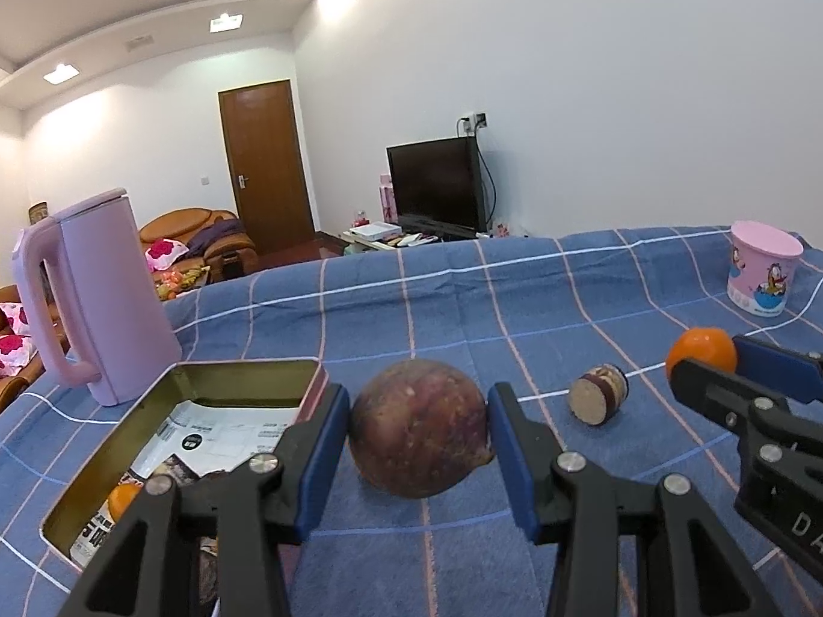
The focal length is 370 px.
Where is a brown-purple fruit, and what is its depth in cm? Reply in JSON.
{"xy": [418, 427], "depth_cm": 10.3}
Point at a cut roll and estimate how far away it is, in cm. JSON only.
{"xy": [598, 399], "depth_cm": 20.5}
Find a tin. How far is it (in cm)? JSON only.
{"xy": [200, 375], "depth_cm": 26.2}
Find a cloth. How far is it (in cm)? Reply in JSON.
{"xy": [489, 309], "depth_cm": 36.3}
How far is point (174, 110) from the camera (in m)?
2.987
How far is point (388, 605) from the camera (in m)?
0.123
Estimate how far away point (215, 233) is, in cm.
301.1
